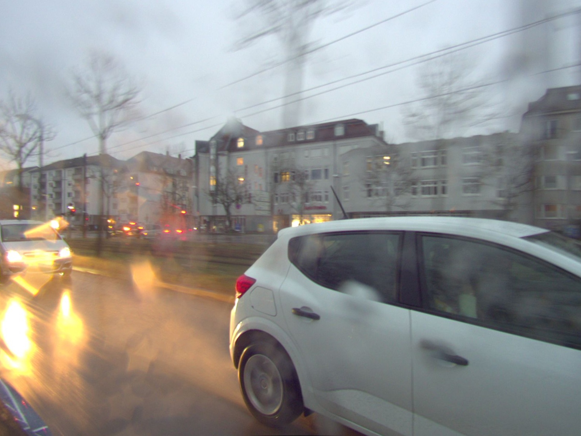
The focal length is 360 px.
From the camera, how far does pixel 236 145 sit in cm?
6304

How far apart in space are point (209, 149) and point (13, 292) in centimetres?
5564

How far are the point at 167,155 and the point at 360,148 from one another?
102ft

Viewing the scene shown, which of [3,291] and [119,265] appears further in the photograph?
[119,265]

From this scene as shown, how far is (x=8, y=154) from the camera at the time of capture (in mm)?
19984

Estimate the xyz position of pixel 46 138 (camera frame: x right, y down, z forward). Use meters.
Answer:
(-13.12, -4.15, 19.83)

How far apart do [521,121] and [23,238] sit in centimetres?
1374

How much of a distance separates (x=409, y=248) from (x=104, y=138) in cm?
1381

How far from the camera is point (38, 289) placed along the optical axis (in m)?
8.49

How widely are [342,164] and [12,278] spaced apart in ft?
141

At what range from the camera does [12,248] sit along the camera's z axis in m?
10.2

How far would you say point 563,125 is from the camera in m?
36.5

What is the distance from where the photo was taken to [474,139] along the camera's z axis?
3923 cm

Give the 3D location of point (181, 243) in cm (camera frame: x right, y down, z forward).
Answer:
(-771, 176, 2587)

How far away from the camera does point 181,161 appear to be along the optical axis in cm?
2725

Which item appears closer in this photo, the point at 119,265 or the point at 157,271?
the point at 157,271

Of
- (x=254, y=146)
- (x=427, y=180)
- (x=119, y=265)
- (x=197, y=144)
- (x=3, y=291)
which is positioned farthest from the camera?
(x=197, y=144)

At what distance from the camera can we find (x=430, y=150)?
41593 mm

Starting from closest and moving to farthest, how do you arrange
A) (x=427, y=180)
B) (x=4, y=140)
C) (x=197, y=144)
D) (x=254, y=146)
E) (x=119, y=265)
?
(x=119, y=265), (x=4, y=140), (x=427, y=180), (x=254, y=146), (x=197, y=144)

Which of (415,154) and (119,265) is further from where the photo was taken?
(415,154)

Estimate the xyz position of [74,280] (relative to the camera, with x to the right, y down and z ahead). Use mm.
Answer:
(-6140, 1728, 10480)

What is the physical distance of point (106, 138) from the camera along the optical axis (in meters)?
13.5

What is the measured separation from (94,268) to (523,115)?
11.4 meters
